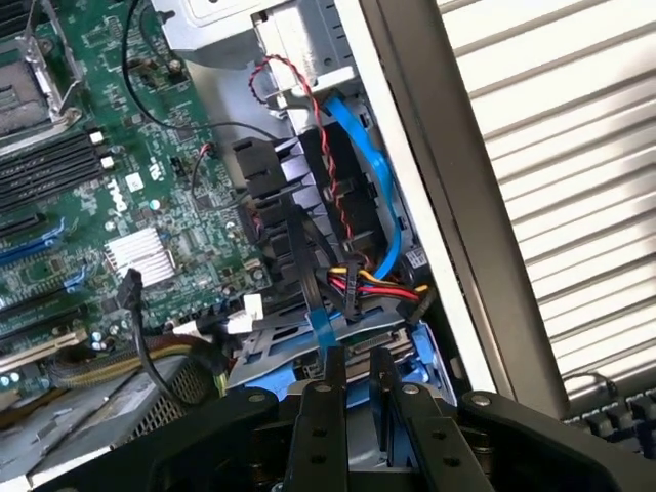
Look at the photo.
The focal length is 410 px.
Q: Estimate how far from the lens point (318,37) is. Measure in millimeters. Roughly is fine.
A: 251
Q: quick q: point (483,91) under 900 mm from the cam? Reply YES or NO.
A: YES.
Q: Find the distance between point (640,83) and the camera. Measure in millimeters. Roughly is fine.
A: 357
